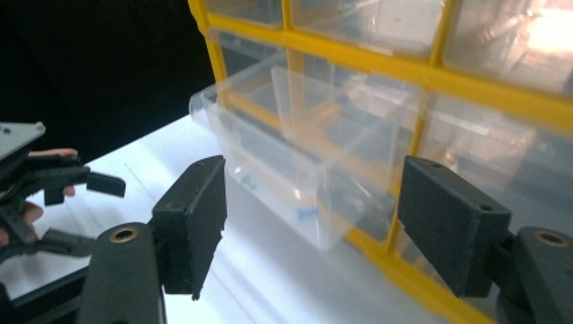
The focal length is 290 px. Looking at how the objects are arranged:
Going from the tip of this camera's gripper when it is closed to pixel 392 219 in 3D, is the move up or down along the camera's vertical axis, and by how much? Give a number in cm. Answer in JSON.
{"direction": "down", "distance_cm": 4.5}

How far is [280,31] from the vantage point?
0.780 ft

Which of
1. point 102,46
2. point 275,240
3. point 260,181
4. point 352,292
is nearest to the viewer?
point 260,181

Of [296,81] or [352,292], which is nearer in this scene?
[296,81]

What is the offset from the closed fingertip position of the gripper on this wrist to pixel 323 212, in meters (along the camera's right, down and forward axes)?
(0.012, 0.022, 0.054)

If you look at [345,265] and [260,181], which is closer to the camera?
[260,181]

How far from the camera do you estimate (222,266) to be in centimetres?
32.2

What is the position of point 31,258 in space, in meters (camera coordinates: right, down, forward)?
(-0.306, 0.117, 0.351)

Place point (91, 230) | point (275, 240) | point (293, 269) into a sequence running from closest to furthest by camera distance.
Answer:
point (293, 269) < point (275, 240) < point (91, 230)

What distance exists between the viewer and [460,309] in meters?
0.242

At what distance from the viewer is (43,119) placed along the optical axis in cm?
101.5

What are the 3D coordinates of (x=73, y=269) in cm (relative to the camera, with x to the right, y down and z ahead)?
(-24.5, 12.5, 33.6)

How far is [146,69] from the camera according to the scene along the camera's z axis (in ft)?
3.768

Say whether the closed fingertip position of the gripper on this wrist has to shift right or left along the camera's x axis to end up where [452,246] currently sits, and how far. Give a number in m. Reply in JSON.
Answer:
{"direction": "right", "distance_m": 0.033}

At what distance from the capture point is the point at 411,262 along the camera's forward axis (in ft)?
0.897

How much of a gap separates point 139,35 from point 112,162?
804 mm

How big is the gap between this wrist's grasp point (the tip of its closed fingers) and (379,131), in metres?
0.066

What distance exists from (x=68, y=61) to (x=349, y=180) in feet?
3.890

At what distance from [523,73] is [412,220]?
104 mm

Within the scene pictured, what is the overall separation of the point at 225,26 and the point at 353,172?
8.50 inches

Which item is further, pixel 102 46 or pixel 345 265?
pixel 102 46

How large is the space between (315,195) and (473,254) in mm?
78

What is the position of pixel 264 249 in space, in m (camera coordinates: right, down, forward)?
(-0.025, 0.099, 0.333)

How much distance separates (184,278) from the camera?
7.1 centimetres

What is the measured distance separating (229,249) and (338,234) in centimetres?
18.5

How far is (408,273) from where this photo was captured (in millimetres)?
270

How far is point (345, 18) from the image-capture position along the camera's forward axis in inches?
8.86
